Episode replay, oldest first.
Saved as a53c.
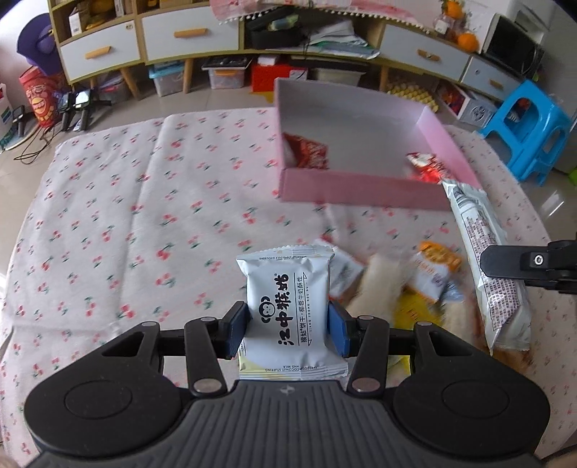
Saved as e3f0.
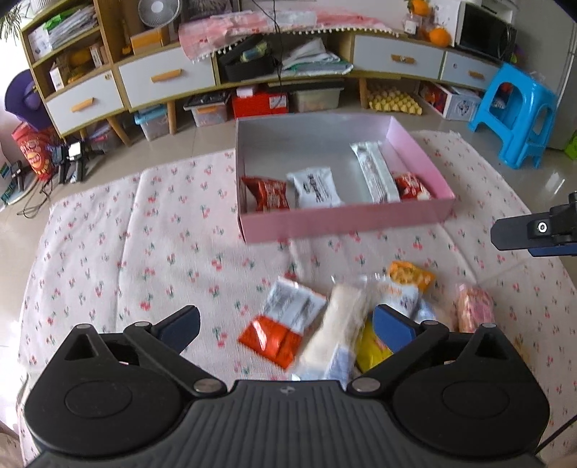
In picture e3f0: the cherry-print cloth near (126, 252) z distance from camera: 0.28 m.
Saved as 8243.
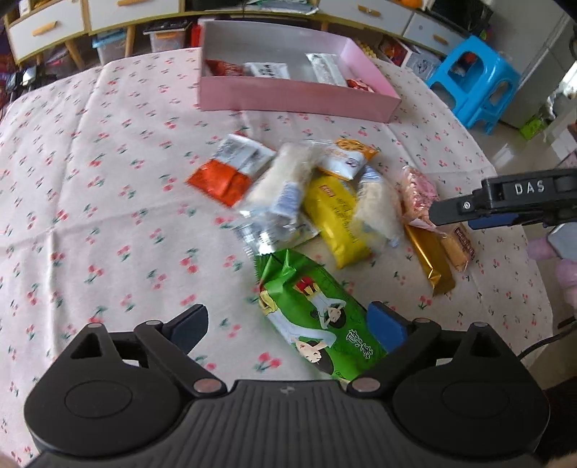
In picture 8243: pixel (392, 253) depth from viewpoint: 0.23 m.
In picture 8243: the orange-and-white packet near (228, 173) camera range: 0.21 m.
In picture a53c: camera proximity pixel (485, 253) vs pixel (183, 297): Pixel (485, 253).
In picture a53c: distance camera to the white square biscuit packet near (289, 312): 0.14 m.
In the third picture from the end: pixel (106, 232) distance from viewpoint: 0.23 m.
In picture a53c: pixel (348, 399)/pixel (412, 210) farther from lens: Pixel (412, 210).
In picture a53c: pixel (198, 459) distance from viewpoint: 0.04 m.
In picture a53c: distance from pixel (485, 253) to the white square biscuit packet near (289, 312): 0.12 m.
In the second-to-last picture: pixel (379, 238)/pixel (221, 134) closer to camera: Pixel (379, 238).
